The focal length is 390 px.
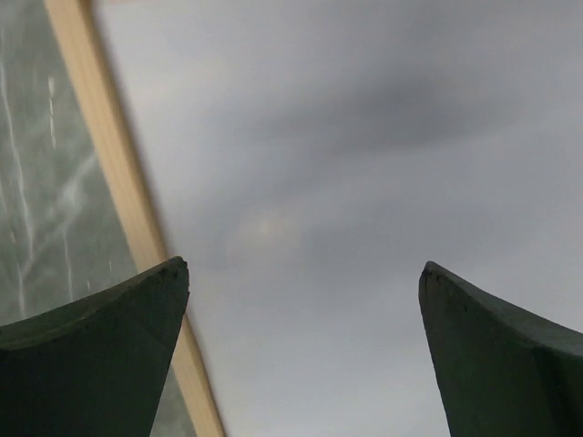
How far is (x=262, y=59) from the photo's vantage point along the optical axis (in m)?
0.212

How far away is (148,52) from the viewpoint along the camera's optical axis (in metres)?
0.210

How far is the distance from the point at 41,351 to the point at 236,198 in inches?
6.70

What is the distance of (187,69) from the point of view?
0.214m

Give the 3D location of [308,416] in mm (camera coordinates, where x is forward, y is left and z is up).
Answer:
(304, -13, -154)

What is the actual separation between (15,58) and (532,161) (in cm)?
29.7

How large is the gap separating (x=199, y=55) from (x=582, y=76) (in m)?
0.219

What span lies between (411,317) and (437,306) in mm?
161

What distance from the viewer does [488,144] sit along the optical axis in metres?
0.230

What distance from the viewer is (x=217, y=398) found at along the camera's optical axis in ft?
0.958

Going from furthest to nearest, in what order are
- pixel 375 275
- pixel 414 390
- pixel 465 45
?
pixel 414 390 → pixel 375 275 → pixel 465 45

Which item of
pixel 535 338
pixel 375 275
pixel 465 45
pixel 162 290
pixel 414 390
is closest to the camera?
pixel 535 338

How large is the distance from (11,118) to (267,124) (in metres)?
0.137

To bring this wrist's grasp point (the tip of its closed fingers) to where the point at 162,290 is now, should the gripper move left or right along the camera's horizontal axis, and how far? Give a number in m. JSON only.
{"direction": "left", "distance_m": 0.045}

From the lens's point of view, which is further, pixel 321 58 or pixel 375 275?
pixel 375 275

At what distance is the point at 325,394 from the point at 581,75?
0.897 ft

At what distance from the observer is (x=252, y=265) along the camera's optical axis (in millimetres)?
256

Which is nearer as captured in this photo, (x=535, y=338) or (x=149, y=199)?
(x=535, y=338)

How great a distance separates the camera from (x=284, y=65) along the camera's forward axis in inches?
8.41

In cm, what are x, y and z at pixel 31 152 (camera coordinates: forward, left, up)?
(22.8, 14.4, 3.7)

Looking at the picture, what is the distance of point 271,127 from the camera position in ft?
0.738

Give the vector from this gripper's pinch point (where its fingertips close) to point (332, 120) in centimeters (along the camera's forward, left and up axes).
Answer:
(7.5, -1.9, 7.4)

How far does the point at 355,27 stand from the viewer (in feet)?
0.679

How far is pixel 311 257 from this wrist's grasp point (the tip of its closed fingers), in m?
0.106

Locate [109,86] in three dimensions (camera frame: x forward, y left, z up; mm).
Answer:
(203, 91, 66)

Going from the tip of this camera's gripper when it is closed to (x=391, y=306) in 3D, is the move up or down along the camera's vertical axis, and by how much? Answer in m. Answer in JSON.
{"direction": "down", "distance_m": 0.043}

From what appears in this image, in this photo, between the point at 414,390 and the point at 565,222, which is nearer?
the point at 565,222
